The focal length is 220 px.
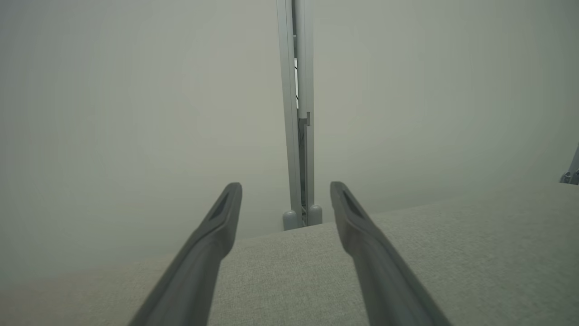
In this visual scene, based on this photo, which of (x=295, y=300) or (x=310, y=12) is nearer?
(x=295, y=300)

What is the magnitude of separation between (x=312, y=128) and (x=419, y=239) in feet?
1.190

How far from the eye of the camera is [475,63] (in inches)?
22.90

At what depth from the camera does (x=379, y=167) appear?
639 millimetres

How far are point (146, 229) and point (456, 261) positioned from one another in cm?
64.1

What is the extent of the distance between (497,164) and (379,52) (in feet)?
1.854

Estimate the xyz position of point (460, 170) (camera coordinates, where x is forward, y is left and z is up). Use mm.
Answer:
(690, -544, -1)

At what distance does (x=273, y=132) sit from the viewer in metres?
0.543

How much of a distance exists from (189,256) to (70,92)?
1.932 feet

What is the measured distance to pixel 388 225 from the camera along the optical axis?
0.333 metres

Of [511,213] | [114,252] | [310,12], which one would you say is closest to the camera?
[511,213]

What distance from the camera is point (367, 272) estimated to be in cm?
7.0

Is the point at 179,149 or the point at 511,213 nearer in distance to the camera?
the point at 511,213

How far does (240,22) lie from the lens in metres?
0.457

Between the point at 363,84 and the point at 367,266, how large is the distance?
1.859 ft

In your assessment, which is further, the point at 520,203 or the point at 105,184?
the point at 105,184

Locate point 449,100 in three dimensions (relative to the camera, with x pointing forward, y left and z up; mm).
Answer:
(605, -445, 193)

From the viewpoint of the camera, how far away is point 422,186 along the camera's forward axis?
687 millimetres

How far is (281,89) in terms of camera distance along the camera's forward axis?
0.516 meters

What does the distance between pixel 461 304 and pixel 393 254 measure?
7.73 inches

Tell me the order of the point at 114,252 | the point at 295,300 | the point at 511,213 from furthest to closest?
the point at 114,252
the point at 511,213
the point at 295,300

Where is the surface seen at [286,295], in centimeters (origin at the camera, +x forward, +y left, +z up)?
(22.1, 0.3, -12.6)

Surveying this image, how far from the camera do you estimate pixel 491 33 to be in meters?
0.561
